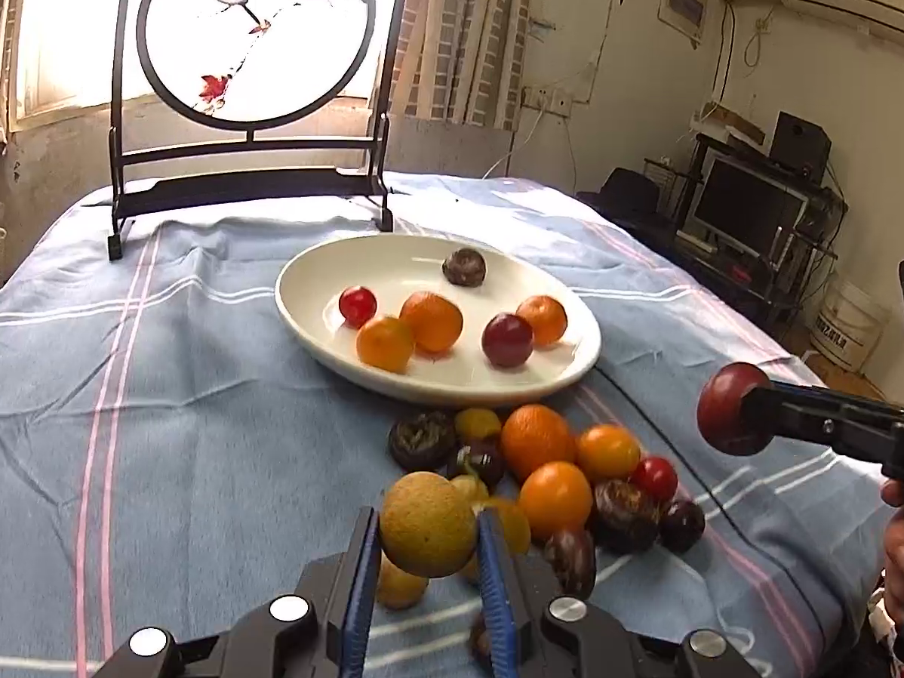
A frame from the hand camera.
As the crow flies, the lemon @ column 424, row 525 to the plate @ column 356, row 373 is 16.7 centimetres.
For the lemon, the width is 2.4 centimetres.
